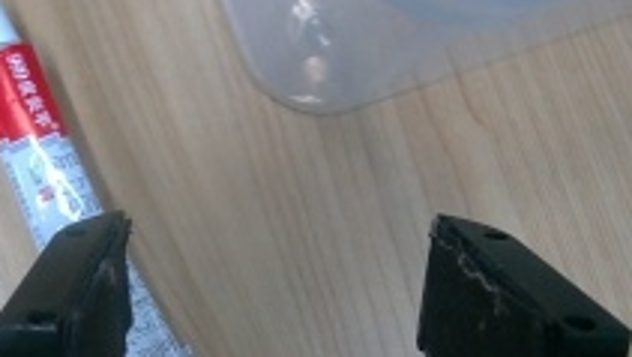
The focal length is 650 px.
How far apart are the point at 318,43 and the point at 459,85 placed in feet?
0.171

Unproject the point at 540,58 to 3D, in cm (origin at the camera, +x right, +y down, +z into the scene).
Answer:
(7.8, -4.2, 25.1)

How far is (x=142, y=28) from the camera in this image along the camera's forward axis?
0.679 ft

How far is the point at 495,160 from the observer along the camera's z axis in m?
0.239

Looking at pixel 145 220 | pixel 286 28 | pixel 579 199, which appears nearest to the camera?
pixel 145 220

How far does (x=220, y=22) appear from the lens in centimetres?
21.5

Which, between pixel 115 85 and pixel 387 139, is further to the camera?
pixel 387 139

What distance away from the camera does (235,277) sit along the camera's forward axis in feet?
0.668

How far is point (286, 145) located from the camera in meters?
0.216

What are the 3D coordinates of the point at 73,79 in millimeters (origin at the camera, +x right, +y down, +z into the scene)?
(-76, -31, 197)

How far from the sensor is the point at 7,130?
172 millimetres

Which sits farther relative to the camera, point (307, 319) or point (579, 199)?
point (579, 199)

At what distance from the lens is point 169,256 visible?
0.650 ft

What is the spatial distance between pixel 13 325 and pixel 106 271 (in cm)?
2.0

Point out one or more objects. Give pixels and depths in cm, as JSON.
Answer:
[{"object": "tube", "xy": [43, 178], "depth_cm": 17.3}]

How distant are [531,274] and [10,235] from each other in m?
0.153

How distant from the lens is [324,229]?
0.216m
